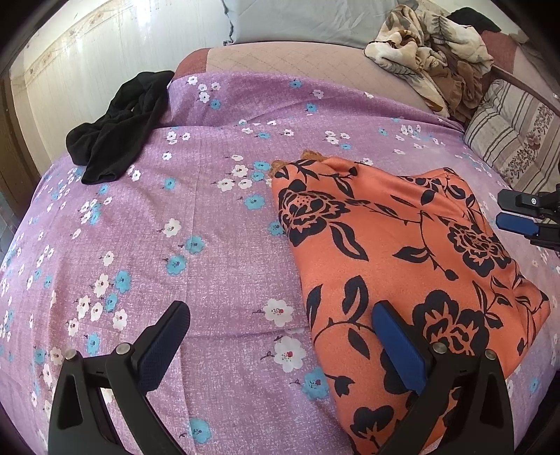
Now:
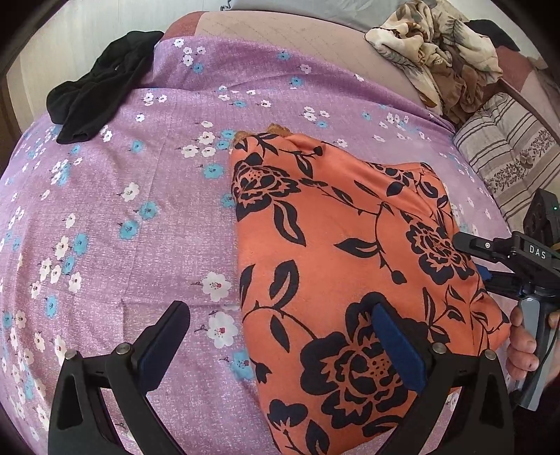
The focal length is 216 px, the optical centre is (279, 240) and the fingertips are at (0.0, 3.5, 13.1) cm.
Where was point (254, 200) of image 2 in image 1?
[309, 224]
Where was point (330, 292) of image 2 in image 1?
[398, 298]
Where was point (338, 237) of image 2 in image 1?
[394, 248]
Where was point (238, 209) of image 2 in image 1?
[292, 235]
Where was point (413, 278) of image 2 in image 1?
[462, 274]
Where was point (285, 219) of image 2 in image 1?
[344, 238]
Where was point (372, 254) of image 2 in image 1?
[425, 258]
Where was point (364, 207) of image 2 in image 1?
[408, 217]
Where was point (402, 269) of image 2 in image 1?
[452, 267]
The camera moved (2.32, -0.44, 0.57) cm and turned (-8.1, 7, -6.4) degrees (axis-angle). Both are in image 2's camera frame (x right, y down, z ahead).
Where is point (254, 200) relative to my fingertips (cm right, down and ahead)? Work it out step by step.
In image 1: (309, 224)
Lens distortion: small
Corrected for the turn = (309, 224) rotated by (8.1, -7, 6.4) degrees = (286, 195)
Disparity in x = 286 − 254 = 32 px
Pixels from centre = 286 − 279 = 7 px
Depth = (focal length × move right − pixels from centre × move ahead) / disparity = (216 × 2.32 − 7 × 0.57) / 32 = (501.12 − 3.99) / 32 = 497.13 / 32 = 15.5 cm
Right of the camera = (x − centre x) × depth / focal length = (254 − 279) × 15.5 / 216 = -1.8 cm
Down from the camera = (y − centre y) × depth / focal length = (200 − 240) × 15.5 / 216 = -2.9 cm
From the fingertips = (right, down, depth) − fingertips = (-1.8, -2.9, 15.5) − (0.0, 3.5, 13.1) = (-1.8, -6.4, 2.4) cm
Would closing now pinch that exact spot? no
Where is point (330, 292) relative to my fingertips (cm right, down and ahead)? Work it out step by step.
In image 1: (398, 298)
Lens distortion: too large to triangulate
Estimated depth ≈ 11.1 cm
Right of the camera ≈ 2.8 cm
Down from the camera ≈ 2.8 cm
From the fingertips = (right, down, depth) − fingertips = (2.8, 2.8, 11.1) − (0.0, 3.5, 13.1) = (2.8, -0.7, -2.0) cm
Would closing now pinch that exact spot? maybe
